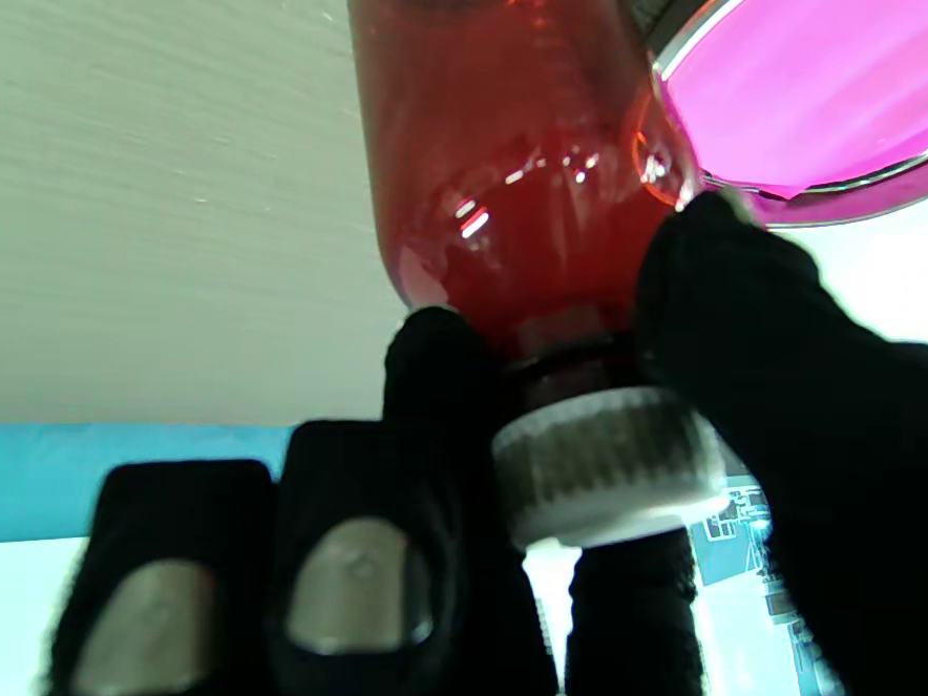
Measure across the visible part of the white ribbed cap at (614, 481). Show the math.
Actual span ~ 2.3 cm
Edges: (596, 392), (626, 539)
Span in pixels = sqrt((626 - 596)**2 + (539 - 392)**2) = 150 px
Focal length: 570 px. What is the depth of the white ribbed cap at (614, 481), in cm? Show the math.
Depth = focal length * actual span / span in pixels = 570 * 2.3 / 150 = 8.7 cm
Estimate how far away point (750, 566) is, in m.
0.870
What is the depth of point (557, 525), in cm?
8.6
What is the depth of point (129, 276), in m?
0.244
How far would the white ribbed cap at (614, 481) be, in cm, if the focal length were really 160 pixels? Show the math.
Depth = focal length * actual span / span in pixels = 160 * 2.3 / 150 = 2.5 cm
